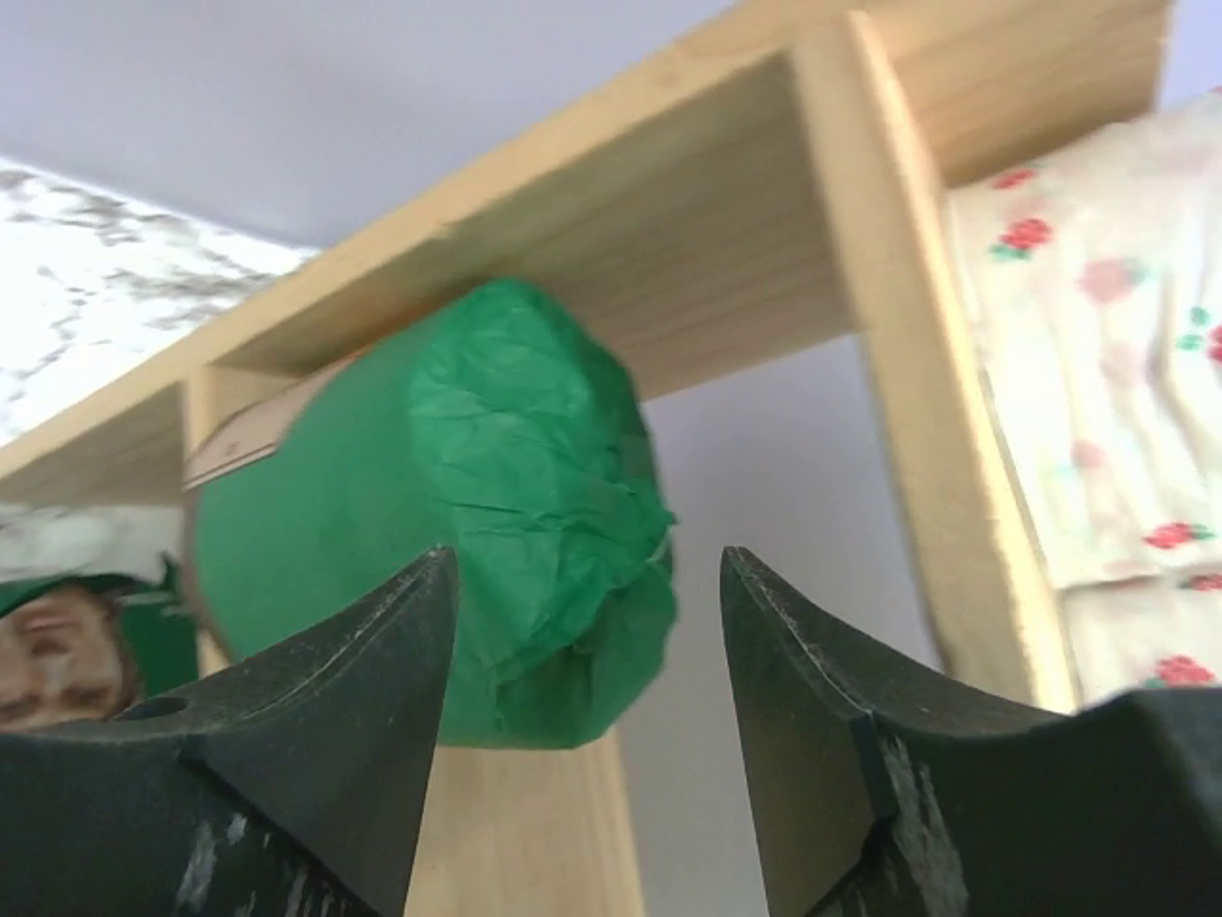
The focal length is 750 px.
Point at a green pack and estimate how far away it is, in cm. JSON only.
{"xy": [485, 434], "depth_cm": 17.4}
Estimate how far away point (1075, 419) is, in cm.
15.4
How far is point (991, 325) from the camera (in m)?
0.161
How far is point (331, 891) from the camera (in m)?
0.083
